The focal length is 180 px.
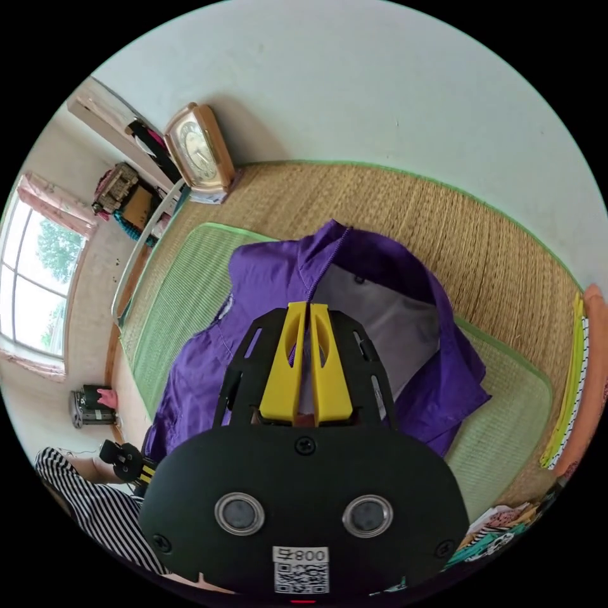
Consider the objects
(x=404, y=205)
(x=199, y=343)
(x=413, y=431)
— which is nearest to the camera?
(x=413, y=431)

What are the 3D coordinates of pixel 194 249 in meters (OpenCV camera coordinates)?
(-0.326, -0.172, 0.441)

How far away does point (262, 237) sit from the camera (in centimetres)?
34.7

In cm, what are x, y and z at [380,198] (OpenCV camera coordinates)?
(13.5, -20.1, 27.2)

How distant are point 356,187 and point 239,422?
388 mm

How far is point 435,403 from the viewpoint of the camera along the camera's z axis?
17.1 cm

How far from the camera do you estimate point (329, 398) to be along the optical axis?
0.064 metres

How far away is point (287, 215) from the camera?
339 mm

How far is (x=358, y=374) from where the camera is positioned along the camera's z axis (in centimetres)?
7.2

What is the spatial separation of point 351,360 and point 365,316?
6.72 inches

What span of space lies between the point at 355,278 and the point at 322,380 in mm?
209

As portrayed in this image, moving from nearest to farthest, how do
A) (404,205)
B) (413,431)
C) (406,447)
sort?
(406,447), (413,431), (404,205)

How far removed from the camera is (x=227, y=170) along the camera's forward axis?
394 millimetres

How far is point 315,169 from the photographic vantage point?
1.133 ft

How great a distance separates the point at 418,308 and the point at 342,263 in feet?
0.424

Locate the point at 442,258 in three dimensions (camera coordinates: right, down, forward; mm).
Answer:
(207, -76, 216)

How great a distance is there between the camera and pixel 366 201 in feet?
0.921

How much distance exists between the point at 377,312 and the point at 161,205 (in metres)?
0.891

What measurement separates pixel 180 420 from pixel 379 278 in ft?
1.665

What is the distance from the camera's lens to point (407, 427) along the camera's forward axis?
181 millimetres

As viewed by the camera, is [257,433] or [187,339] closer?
[257,433]

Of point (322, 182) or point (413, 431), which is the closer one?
point (413, 431)

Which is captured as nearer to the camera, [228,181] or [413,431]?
[413,431]
